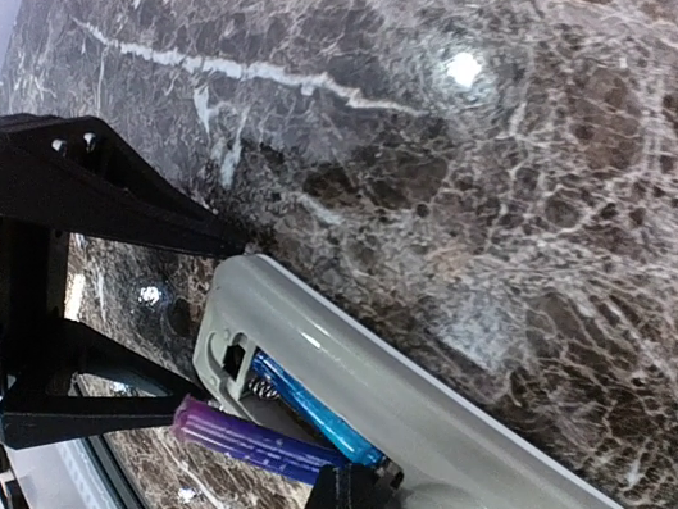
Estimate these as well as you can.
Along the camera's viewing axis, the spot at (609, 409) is 8 cm out.
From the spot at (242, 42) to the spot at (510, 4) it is 9 cm.
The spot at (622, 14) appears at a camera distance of 7 cm.
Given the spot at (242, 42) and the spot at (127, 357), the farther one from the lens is the spot at (127, 357).
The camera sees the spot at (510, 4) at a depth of 9 cm.
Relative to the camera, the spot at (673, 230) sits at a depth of 7 cm.
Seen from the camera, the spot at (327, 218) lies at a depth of 12 cm.
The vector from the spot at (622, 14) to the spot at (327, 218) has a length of 9 cm.
